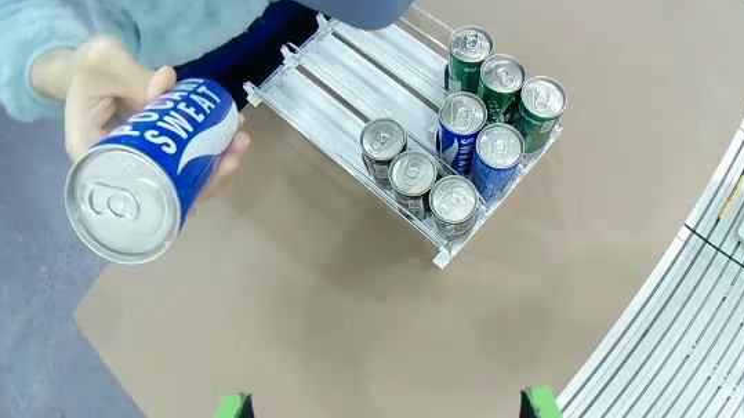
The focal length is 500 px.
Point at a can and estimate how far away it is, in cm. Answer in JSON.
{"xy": [501, 144], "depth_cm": 50.5}
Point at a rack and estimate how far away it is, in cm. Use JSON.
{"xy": [351, 76], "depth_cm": 68.8}
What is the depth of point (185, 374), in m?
0.633
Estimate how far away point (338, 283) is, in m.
0.638
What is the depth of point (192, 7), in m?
0.556
